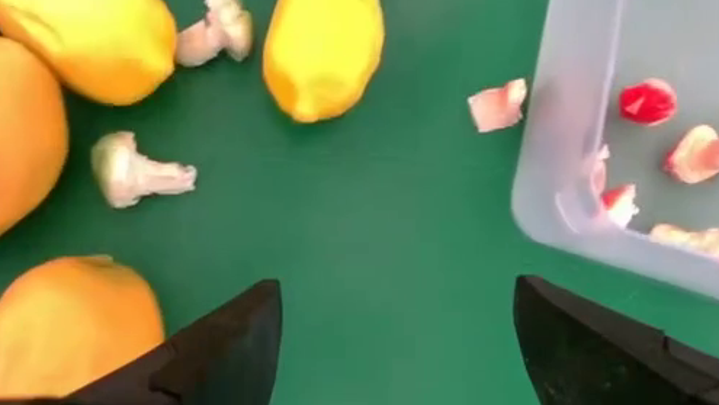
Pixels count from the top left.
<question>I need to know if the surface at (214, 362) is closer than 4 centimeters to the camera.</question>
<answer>No.</answer>
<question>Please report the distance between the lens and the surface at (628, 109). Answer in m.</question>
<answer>0.259 meters.</answer>
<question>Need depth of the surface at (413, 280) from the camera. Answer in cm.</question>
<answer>23.1 centimeters.</answer>
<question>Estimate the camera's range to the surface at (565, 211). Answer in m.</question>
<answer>0.197 meters.</answer>
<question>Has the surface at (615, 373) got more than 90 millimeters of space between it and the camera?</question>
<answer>No.</answer>
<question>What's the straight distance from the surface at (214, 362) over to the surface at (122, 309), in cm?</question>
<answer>10.7 centimeters.</answer>
